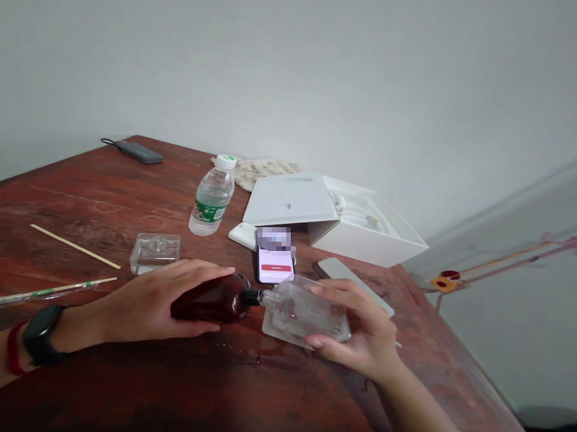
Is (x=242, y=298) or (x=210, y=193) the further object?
(x=210, y=193)

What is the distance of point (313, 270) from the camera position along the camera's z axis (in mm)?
474

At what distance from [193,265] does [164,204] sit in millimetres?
307

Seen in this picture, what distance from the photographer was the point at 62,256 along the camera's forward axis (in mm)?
248

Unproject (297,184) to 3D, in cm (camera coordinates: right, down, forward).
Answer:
(2.2, -12.5, 63.2)

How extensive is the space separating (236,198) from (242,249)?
241 millimetres

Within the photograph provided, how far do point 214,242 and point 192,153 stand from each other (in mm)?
563

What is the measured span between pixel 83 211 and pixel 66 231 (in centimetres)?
6.8

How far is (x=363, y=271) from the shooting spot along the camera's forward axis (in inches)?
21.51

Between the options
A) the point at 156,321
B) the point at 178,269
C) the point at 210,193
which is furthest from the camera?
the point at 210,193

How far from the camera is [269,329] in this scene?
22.4 centimetres

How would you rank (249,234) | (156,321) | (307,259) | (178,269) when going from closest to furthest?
1. (156,321)
2. (178,269)
3. (249,234)
4. (307,259)

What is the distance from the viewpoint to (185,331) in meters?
0.202

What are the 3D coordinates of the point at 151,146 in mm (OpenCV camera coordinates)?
(-502, -343, 670)

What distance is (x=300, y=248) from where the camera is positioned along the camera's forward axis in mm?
512

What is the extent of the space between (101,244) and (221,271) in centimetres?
25.0

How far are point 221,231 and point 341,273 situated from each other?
0.935ft

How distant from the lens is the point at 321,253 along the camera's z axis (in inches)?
20.83

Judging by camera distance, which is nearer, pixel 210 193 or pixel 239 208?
pixel 210 193

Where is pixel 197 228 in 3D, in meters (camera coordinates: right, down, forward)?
(-0.192, 0.037, 0.408)

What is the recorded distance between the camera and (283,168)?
2.726 feet

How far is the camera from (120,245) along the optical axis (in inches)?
12.20
